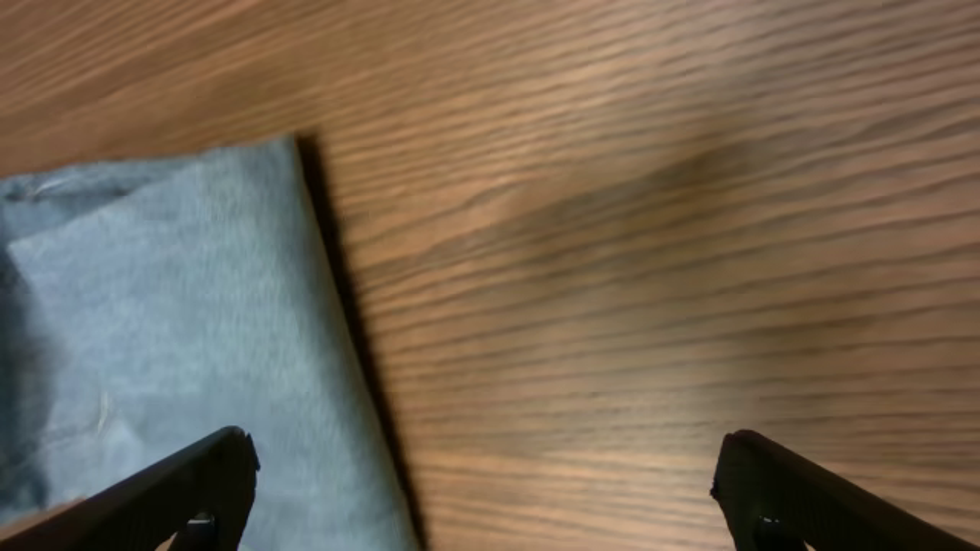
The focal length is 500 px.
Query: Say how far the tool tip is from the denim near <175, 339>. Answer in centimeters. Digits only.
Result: 21.6
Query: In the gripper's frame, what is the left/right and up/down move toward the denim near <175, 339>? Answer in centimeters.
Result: 15.5 to the left, 6.1 down
